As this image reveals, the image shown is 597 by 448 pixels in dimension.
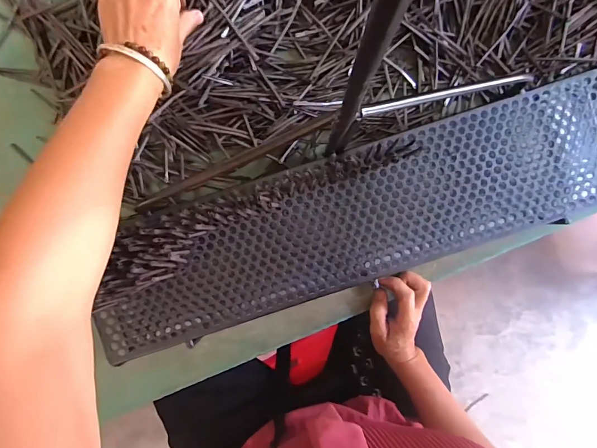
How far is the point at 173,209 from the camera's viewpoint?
391 millimetres

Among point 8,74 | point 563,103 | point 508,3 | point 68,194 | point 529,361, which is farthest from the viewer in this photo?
point 529,361

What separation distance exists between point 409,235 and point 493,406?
107.4 centimetres

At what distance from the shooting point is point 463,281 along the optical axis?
1.08 m

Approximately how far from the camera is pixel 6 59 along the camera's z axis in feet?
1.50

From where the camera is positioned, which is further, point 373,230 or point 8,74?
point 8,74

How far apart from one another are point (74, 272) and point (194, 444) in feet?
1.40

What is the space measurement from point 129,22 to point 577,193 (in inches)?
18.70

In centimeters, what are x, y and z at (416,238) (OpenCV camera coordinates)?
(12.6, 1.5, 36.7)

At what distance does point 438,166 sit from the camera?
0.37 m

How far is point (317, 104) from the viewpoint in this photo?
0.42 meters

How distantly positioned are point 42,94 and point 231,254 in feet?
1.05

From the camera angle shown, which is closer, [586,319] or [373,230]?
[373,230]

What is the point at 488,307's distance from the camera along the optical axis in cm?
108.0

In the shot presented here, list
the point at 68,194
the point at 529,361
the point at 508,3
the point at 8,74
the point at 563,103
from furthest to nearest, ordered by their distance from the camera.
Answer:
the point at 529,361 > the point at 8,74 > the point at 508,3 > the point at 563,103 > the point at 68,194

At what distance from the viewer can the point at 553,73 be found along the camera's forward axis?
16.34 inches

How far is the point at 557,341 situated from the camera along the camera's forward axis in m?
1.11

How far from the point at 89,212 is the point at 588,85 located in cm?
49.2

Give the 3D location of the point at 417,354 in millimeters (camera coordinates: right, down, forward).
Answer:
(167, 181, 481)

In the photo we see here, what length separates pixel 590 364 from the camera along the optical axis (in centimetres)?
120.4

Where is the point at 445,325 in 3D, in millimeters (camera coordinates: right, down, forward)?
(485, 334, 1130)

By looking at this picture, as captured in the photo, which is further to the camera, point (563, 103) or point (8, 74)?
point (8, 74)

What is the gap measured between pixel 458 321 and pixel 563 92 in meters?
0.91
